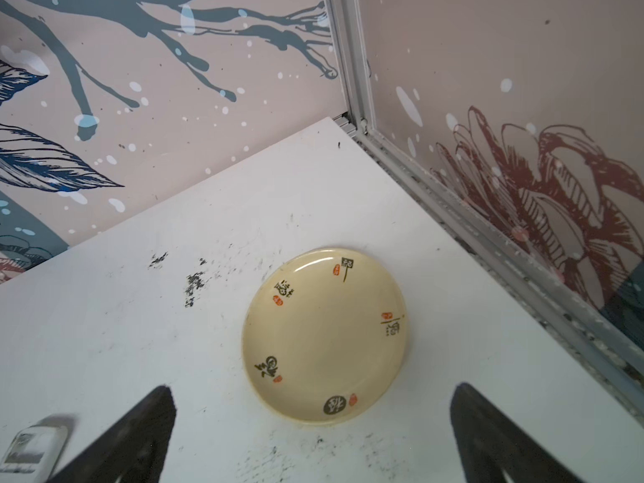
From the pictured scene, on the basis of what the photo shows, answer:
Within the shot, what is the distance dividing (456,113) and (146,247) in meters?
0.447

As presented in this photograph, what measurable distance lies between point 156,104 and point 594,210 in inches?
20.71

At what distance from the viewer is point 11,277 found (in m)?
0.483

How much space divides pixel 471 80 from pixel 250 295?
0.296m

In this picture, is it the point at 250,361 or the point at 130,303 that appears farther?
the point at 130,303

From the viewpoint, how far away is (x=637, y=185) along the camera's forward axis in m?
0.178

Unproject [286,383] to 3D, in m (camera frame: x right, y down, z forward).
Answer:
(-0.030, 0.112, 0.237)

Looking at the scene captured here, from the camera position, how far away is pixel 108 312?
0.355m

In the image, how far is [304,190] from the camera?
0.397m

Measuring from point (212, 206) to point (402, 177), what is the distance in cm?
29.5

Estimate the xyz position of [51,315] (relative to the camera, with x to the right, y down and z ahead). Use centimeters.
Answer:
(-38.1, 9.8, 38.2)

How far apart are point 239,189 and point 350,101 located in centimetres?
24.8

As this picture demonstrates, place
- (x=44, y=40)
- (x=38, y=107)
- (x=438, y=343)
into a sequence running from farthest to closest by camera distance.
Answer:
(x=38, y=107) → (x=44, y=40) → (x=438, y=343)

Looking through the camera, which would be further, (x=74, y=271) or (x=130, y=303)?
(x=74, y=271)

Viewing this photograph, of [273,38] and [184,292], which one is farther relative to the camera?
[273,38]

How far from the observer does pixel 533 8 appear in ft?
0.602

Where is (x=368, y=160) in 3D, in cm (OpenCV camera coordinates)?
(6.5, -10.7, 39.6)

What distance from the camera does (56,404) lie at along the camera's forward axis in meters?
0.293

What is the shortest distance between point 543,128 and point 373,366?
0.214m

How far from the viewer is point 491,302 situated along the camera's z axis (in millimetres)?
238

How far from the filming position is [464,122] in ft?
0.960

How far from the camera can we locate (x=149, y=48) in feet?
1.229

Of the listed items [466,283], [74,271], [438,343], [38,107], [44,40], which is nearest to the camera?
[438,343]
